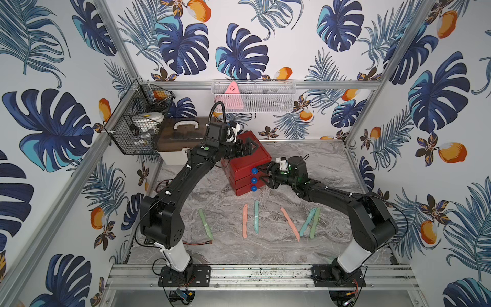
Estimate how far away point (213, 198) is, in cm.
98.4
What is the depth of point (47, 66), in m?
0.53
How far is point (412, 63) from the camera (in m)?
0.79
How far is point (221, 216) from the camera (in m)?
0.93
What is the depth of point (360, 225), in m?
0.48
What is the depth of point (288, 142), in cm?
127.4
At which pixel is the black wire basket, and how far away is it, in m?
(135, 128), 0.840 m
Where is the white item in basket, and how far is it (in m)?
(148, 122), 0.817 m
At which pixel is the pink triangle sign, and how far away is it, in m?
(233, 89), 0.901 m
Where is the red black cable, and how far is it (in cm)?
(210, 242), 84.5 cm
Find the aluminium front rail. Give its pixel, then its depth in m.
(118, 276), 0.775 m
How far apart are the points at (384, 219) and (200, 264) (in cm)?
67.8
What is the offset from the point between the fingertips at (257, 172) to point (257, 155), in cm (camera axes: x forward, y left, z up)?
0.1, 0.2, 7.6
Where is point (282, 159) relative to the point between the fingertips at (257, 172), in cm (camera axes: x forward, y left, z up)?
1.0, -11.3, 5.9
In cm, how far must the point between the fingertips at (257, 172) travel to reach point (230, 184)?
22.1
